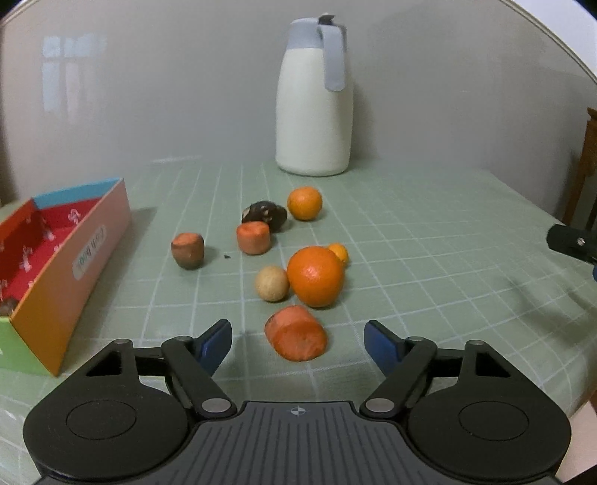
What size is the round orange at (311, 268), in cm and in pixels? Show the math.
Real span ≈ 4.1 cm
Edge pixels: (298, 251), (335, 300)
Span in pixels = sqrt((335 - 298)^2 + (300 - 251)^2) = 61 px
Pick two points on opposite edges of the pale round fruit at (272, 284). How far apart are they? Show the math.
Real span ≈ 2.5 cm
Edge pixels: (272, 265), (272, 302)
Span in pixels = 302 - 265 = 37 px
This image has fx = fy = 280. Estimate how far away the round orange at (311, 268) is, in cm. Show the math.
Depth = focal length * real span / span in pixels = 280 * 4.1 / 61 = 18.8 cm
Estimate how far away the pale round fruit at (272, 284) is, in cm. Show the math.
Depth = focal length * real span / span in pixels = 280 * 2.5 / 37 = 18.9 cm
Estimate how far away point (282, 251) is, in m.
0.255
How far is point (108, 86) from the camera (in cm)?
37.6
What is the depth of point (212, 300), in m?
0.200
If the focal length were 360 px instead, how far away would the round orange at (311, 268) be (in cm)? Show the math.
Depth = focal length * real span / span in pixels = 360 * 4.1 / 61 = 24.2 cm
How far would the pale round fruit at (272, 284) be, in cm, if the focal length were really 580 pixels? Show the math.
Depth = focal length * real span / span in pixels = 580 * 2.5 / 37 = 39.2 cm
